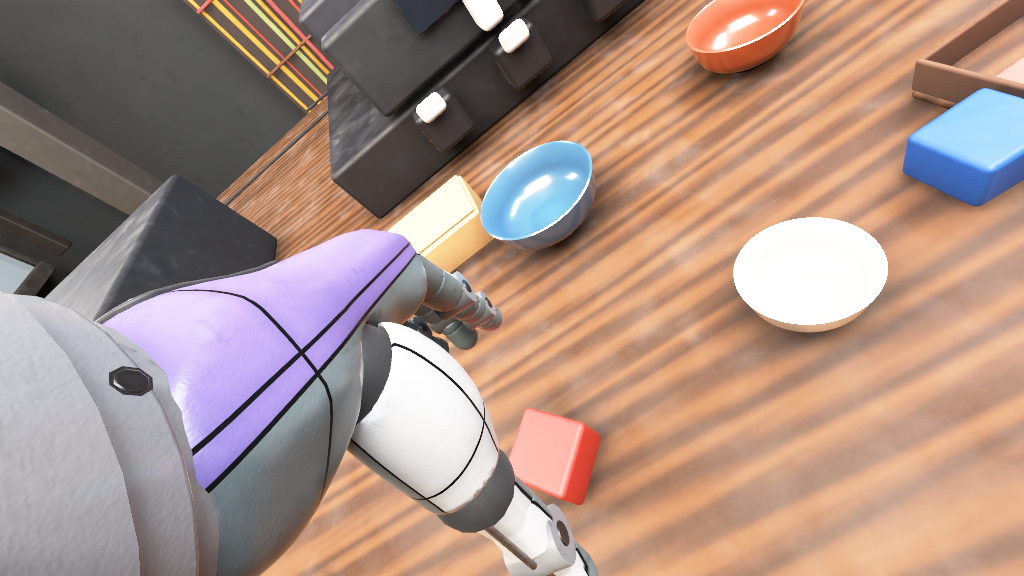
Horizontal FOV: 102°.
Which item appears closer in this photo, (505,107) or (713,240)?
(713,240)

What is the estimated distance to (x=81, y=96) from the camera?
2.155 m

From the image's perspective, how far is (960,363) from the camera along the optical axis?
224 millimetres

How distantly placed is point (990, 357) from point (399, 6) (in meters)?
0.580

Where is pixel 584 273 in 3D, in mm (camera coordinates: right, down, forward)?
(68, -14, 392)

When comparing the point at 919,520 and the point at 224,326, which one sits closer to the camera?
the point at 224,326

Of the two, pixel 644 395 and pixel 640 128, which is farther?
pixel 640 128

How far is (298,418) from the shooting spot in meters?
0.061

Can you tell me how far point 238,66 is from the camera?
2.284 meters

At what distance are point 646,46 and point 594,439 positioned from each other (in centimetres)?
48.3

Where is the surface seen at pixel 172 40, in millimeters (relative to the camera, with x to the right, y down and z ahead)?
(-1724, -1257, 2131)

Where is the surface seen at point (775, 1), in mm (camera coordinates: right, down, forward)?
(254, -277, 405)

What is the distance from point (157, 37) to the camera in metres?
2.105

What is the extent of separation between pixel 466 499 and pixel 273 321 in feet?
0.199

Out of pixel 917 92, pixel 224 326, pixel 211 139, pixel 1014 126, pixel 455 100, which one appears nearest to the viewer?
pixel 224 326

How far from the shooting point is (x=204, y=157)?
8.231 ft

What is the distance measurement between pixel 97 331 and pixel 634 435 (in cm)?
29.6

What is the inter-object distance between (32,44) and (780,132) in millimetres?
3143

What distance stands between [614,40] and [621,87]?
0.114m

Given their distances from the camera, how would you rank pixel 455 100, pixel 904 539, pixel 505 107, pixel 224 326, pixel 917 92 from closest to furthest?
pixel 224 326
pixel 904 539
pixel 917 92
pixel 455 100
pixel 505 107

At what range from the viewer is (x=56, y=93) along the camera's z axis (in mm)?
2117

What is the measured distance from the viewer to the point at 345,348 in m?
0.075

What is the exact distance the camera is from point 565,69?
60.3cm
